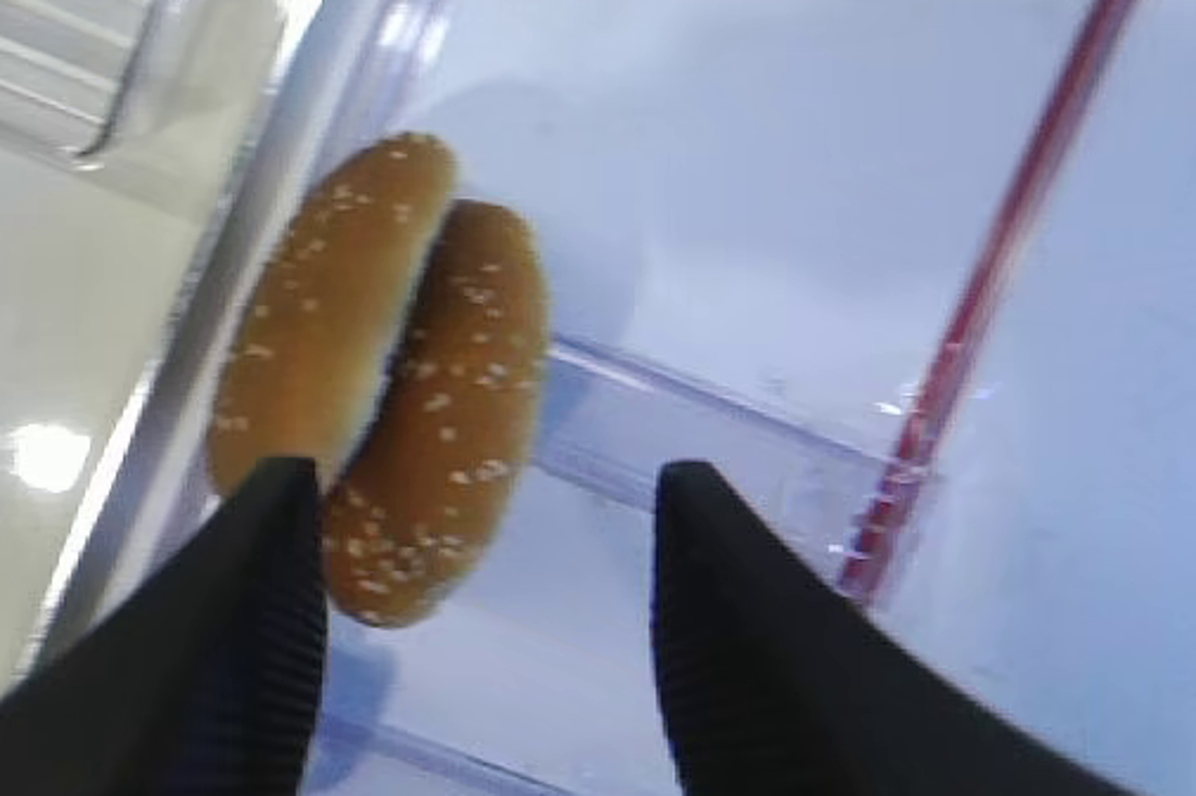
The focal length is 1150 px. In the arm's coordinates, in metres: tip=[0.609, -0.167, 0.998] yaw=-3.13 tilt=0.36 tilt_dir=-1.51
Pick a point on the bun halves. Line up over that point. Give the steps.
Bun halves: at (389, 406)
Spot straight below the gripper: (493, 396)
Gap right in the image ~ -0.020 m
Gap up in the image ~ -0.003 m
Image right, in the arm's axes = (cos(yaw), sin(yaw)) = (cos(-3.13), sin(-3.13)) = (-1.000, -0.012)
Image up, in the arm's axes = (-sin(yaw), cos(yaw)) = (0.012, -1.000)
Move = gap right * image right + gap up * image up = -0.020 * (-1.000, -0.012) + (-0.003) * (0.012, -1.000) = (0.020, 0.003) m
Goal = tip + move = (0.609, -0.167) + (0.020, 0.003) = (0.629, -0.164) m
Distance to move = sqrt(0.020**2 + 0.003**2) = 0.02022 m
Lined up before the move (within 0.02 m)? 0.02022 >= 0.02, so no
